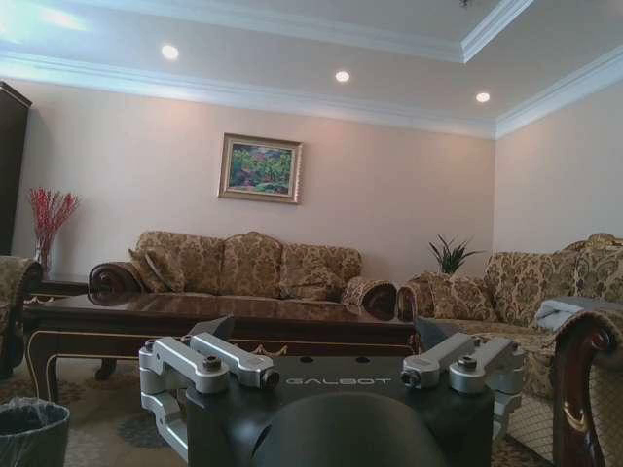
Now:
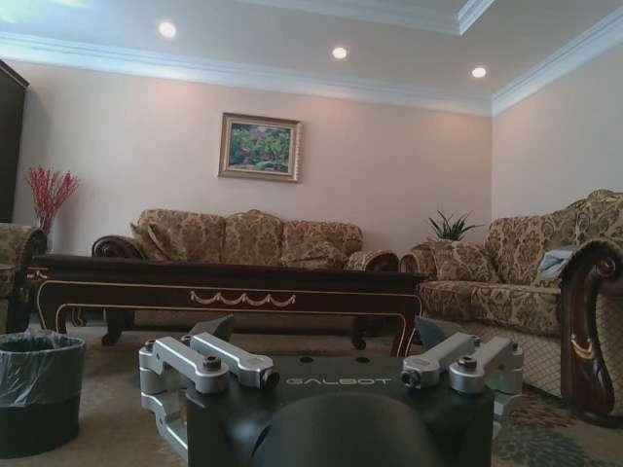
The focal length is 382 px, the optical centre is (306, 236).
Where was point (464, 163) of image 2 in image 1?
[466, 187]
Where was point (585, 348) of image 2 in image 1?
[577, 419]
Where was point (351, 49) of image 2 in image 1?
[355, 73]
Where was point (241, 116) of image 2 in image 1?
[243, 137]
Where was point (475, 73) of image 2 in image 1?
[479, 98]
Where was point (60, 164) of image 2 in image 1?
[61, 184]
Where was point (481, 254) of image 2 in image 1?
[479, 290]
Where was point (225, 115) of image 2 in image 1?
[226, 136]
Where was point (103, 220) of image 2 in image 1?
[103, 240]
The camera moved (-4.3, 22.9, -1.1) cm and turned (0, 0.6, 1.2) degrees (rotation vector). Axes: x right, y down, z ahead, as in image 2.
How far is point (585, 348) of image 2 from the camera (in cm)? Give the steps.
Match in image 1: (577, 419)
Lens distortion: small
With the camera's turn undone = (577, 419) rotated by (0, -0.6, -1.2) degrees = (575, 412)
Disparity in y = 412 - 348 = 64 px
Pixels from centre = 412 - 236 = 176 px
Depth = (focal length · move down - pixels from centre · move ahead) / disparity = (382 · 22.9 - 176 · (-1.1)) / 64 = (8747.8 - (-193.6)) / 64 = 8941.4 / 64 = 139.7 cm
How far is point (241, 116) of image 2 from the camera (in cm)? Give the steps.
Match in image 1: (243, 137)
Lens distortion: small
With the camera's turn undone = (243, 137) rotated by (0, -0.6, -1.2) degrees = (237, 138)
Disparity in y = 138 - 116 = 22 px
Pixels from centre = 138 - 236 = -98 px
Depth = (focal length · move down - pixels from centre · move ahead) / disparity = (382 · 22.9 - (-98) · (-1.1)) / 22 = (8747.8 - 107.8) / 22 = 8640 / 22 = 392.7 cm
